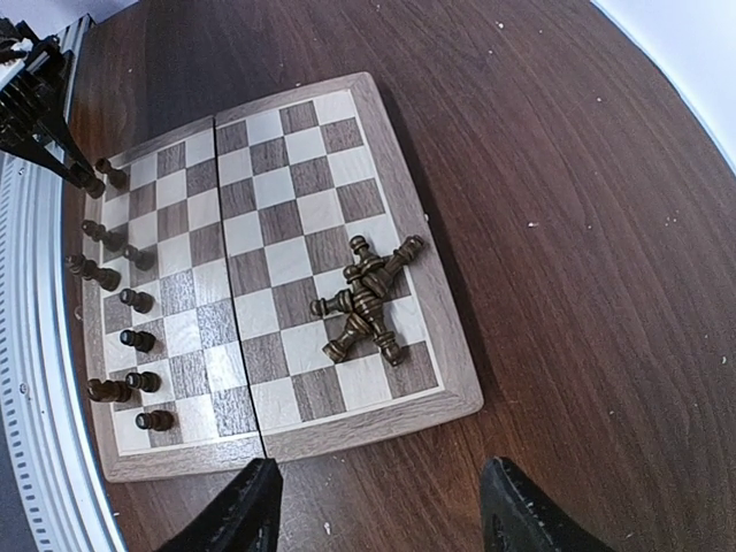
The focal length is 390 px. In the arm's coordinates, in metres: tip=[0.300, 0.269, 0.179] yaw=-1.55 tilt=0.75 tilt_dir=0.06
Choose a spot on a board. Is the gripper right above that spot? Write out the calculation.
Board: pixel (248, 200)
Going straight down, the gripper lands at: (387, 438)
Error right in the image ≈ -0.100 m
Error up in the image ≈ 0.166 m
Image right, in the arm's axes = (cos(yaw), sin(yaw)) = (cos(-1.55), sin(-1.55)) = (0.021, -1.000)
Image up, in the arm's axes = (-sin(yaw), cos(yaw)) = (1.000, 0.021)
Move = error right * image right + error up * image up = -0.100 * (0.021, -1.000) + 0.166 * (1.000, 0.021) = (0.164, 0.103) m
New position = tip + move = (0.300, 0.269) + (0.164, 0.103) = (0.464, 0.372) m
Length of the move = sqrt(0.164^2 + 0.103^2) = 0.194 m
Lined up (within 0.02 m)? 0.194 >= 0.02, so no
